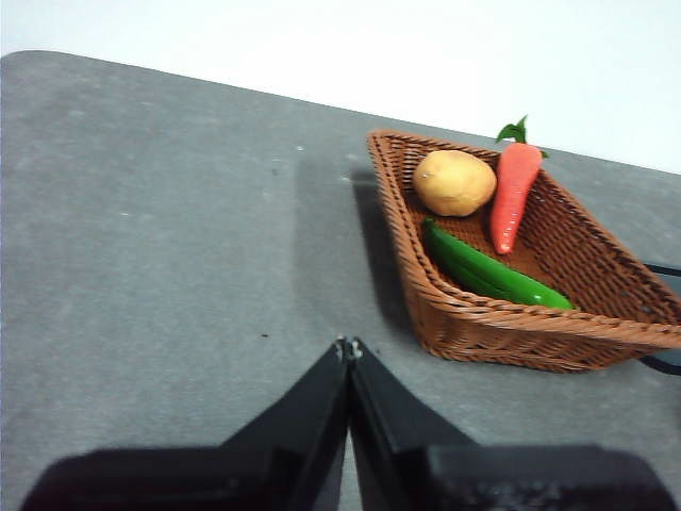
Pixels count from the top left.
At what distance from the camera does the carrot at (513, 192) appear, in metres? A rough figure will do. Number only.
0.46

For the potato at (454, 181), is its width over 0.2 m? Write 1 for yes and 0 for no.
0

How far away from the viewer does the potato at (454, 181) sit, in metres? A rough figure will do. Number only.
0.44

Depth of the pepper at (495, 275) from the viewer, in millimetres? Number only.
351

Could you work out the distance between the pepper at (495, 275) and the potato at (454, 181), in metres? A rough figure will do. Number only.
0.12

